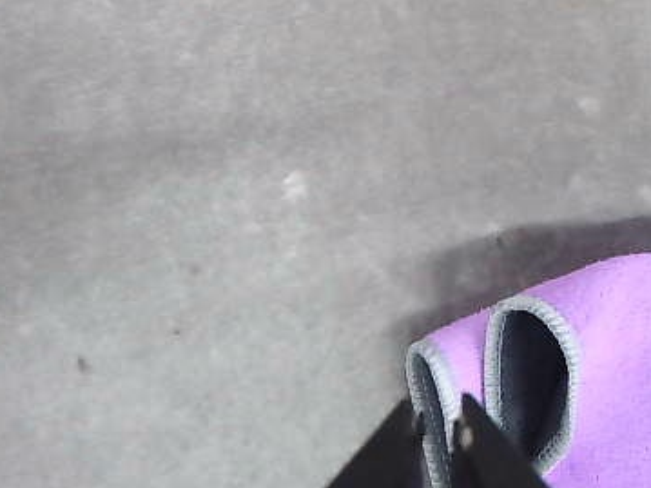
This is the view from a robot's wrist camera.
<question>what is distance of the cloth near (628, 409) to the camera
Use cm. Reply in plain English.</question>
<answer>Looks like 29.3 cm.</answer>
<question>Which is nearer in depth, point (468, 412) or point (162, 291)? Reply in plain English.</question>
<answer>Point (468, 412), it seems.</answer>
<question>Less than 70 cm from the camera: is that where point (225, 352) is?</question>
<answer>Yes.</answer>
